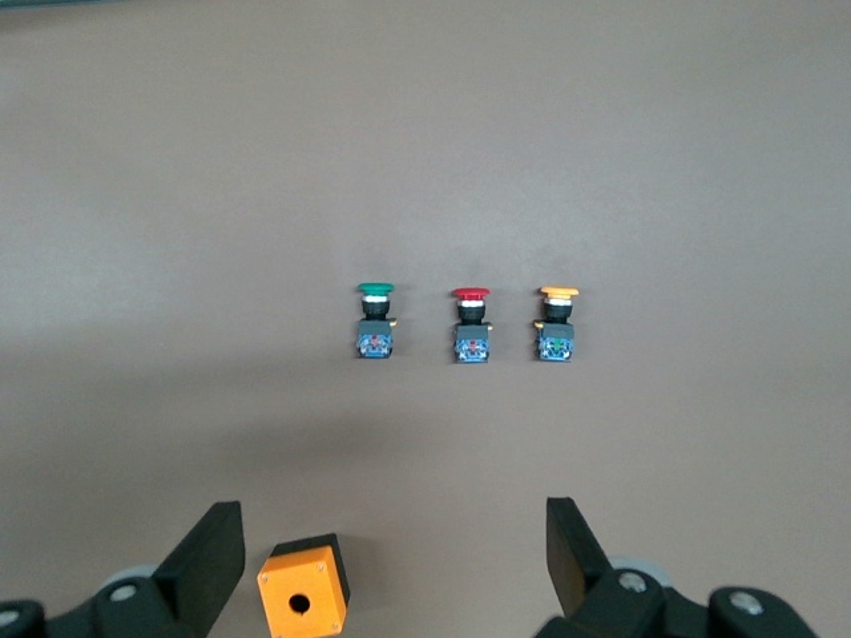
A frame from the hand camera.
1. what's the in-plane offset to the orange box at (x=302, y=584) from the tool tip's line
Use centimetres. Round it.
11 cm to the left and 24 cm down.
2. Along the gripper's pointing direction, how far is the fingertip plane from the orange box? Use centimetres. Round it.
Approx. 33 cm.
